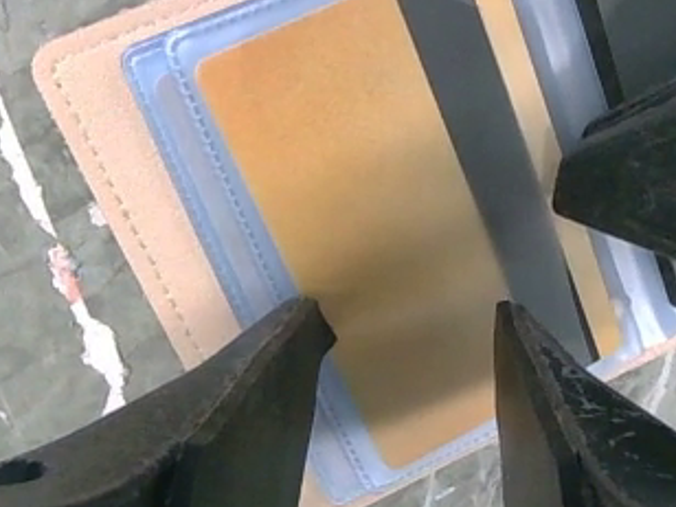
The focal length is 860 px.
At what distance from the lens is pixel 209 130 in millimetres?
148

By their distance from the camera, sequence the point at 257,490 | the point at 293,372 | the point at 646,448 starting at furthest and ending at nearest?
the point at 293,372
the point at 257,490
the point at 646,448

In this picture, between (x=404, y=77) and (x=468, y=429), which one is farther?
(x=468, y=429)

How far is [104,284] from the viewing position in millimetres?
156

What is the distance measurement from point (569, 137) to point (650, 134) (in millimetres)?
30

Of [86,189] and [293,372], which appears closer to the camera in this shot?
[293,372]

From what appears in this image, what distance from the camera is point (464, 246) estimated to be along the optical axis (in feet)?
0.522

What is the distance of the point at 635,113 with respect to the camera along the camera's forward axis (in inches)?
5.79

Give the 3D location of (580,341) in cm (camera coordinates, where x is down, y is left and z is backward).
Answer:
(1.8, -4.8, -16.8)

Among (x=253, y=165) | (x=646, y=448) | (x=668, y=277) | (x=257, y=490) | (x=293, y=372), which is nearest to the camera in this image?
(x=646, y=448)

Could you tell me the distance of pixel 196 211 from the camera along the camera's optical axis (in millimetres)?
154

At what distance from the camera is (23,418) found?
16.0 cm

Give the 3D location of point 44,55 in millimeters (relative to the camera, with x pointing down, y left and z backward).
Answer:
(-32, 47, -144)

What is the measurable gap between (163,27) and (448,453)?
0.323 feet

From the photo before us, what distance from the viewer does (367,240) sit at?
0.512 feet

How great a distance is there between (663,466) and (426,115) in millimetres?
91

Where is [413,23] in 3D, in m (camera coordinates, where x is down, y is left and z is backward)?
(-0.040, -0.013, -0.146)

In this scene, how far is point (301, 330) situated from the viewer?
136mm

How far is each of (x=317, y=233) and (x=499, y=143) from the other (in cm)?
3.7

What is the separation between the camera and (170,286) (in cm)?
15.7

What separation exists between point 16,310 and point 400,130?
0.239ft

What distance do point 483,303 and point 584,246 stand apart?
2.3 cm
